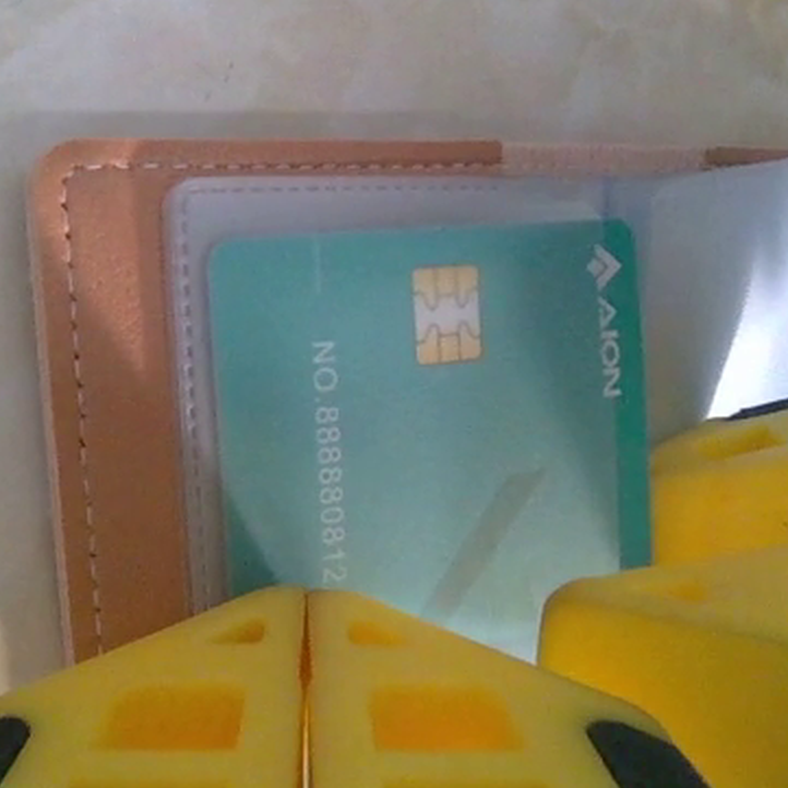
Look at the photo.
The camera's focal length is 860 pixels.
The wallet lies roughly 3 cm from the fingertips.
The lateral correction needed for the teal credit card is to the right.
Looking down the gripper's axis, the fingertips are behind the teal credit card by 1 cm.
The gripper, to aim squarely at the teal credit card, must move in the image up.
